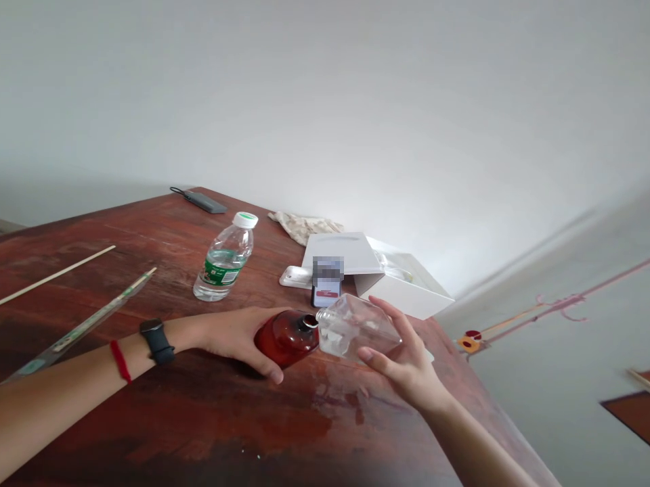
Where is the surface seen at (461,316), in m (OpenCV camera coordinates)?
(0.790, 0.573, 1.330)

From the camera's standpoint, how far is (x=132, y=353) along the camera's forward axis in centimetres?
18.8

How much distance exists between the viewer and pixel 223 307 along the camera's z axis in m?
0.364

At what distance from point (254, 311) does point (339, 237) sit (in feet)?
1.661

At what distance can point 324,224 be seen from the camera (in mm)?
947

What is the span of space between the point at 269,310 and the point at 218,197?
69.2 centimetres

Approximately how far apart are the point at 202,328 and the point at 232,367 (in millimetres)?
102

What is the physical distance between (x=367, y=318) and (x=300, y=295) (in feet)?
0.824

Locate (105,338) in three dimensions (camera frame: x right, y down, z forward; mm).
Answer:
(-266, 153, 230)

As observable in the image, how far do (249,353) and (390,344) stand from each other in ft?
0.527

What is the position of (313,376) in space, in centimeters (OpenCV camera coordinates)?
(-1.9, 27.3, 32.6)

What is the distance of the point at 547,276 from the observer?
1128mm

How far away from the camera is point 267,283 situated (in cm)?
47.6

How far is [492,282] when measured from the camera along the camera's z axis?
121.4 centimetres

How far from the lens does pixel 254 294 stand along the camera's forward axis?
0.426 m

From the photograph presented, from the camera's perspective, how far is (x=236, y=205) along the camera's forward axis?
799 mm

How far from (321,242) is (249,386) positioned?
19.94 inches

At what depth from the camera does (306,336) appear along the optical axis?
0.265 meters
